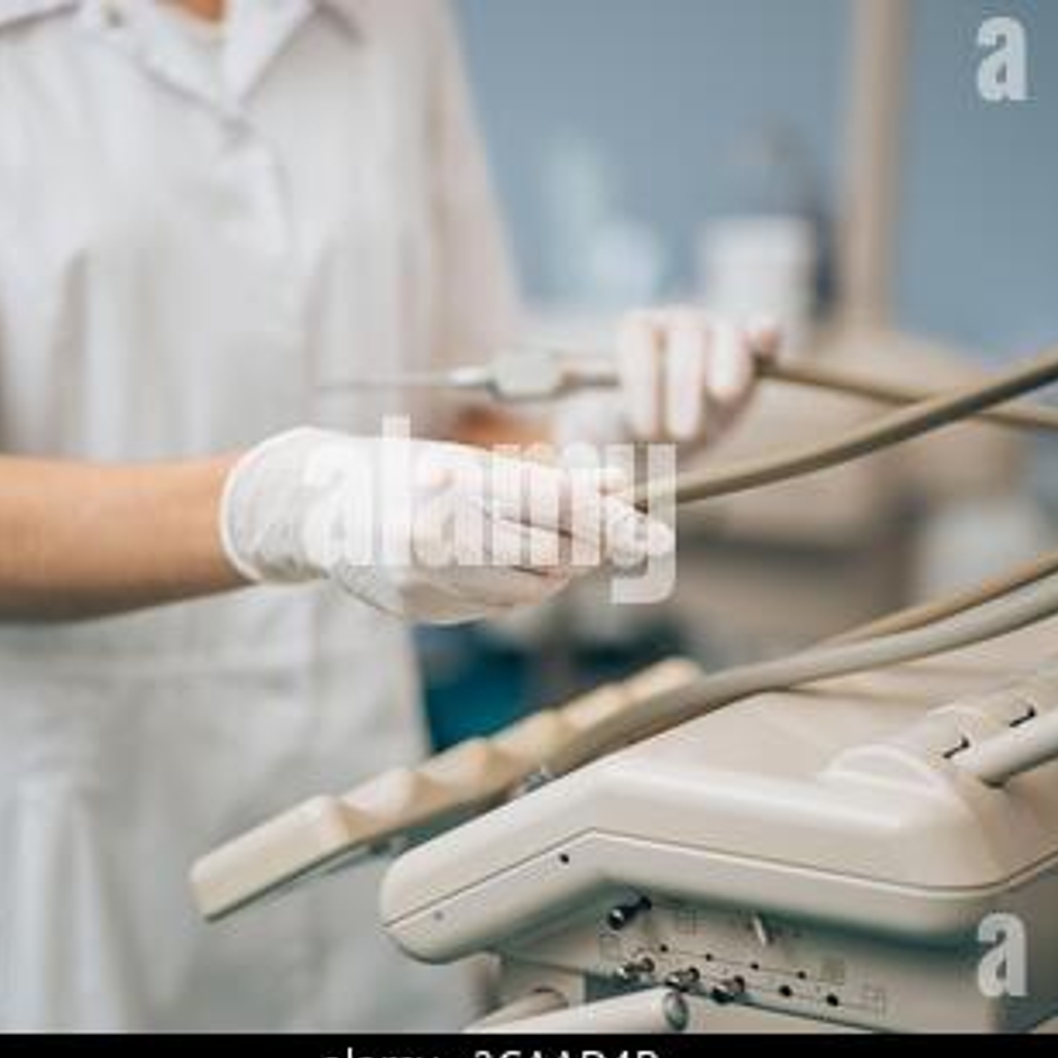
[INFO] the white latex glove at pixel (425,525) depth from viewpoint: 4 feet
